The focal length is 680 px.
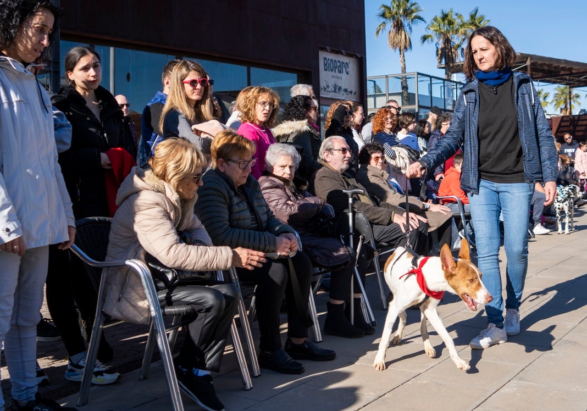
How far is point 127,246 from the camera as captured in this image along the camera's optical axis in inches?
152

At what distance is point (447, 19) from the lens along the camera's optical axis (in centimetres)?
4373

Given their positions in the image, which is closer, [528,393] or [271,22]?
[528,393]

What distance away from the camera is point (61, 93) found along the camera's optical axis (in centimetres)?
451

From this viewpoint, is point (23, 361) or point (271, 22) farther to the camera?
point (271, 22)

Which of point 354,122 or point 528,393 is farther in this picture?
point 354,122

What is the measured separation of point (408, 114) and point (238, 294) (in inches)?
273

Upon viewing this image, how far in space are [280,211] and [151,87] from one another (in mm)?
7258

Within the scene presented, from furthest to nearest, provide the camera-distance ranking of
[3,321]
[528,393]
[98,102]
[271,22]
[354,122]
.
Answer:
[271,22] → [354,122] → [98,102] → [528,393] → [3,321]

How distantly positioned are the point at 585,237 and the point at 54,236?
10.2 m

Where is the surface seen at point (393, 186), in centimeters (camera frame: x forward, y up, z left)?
(759, 21, -111)

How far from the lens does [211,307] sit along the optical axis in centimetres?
367

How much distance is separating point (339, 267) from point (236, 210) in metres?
1.12

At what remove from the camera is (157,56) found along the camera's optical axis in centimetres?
1196

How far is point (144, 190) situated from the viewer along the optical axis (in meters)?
3.84

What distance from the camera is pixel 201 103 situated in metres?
5.38

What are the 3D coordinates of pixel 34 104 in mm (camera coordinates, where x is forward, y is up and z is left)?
(3427, 504, 1285)

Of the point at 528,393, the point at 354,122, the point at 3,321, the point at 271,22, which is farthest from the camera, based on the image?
the point at 271,22

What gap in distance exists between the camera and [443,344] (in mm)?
5093

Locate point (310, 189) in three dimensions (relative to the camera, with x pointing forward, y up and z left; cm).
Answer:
(634, 14, -16)

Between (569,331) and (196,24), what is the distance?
362 inches

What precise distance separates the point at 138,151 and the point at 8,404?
2.28 m

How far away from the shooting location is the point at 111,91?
10937mm
